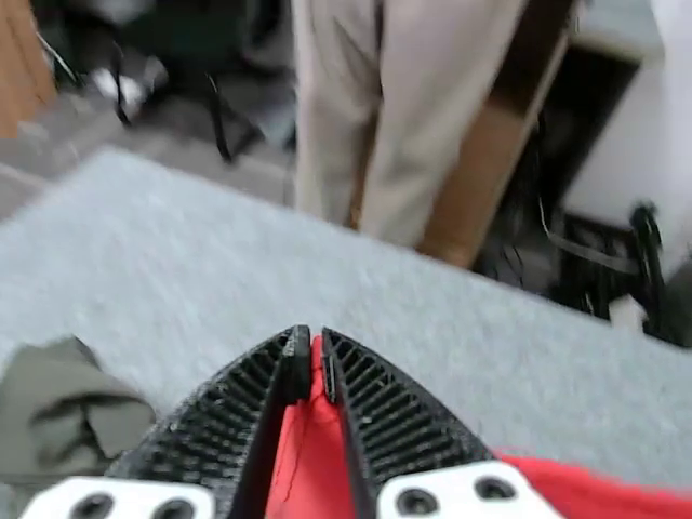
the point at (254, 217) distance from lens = 671mm
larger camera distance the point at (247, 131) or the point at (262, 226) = the point at (247, 131)
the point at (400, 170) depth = 789mm
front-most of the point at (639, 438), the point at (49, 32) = the point at (639, 438)
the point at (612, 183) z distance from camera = 1372mm
